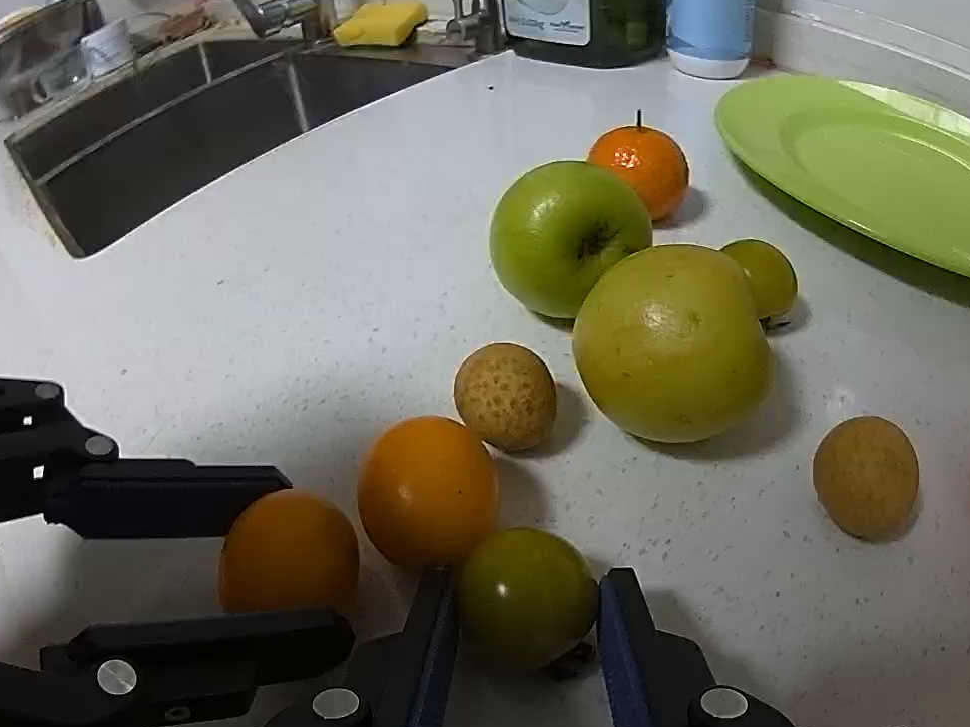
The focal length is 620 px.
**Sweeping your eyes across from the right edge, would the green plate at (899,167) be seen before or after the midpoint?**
Before.

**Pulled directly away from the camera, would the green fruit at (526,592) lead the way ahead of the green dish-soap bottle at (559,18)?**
No.

